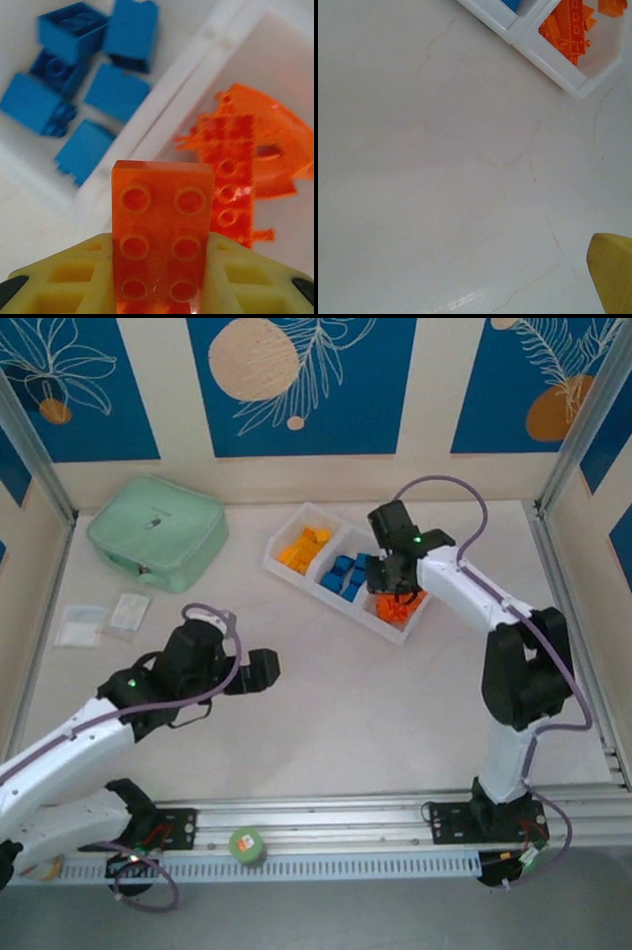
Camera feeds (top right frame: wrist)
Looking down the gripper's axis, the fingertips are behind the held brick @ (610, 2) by 227 millimeters.
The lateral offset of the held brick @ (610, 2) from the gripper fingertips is 155 millimeters right.
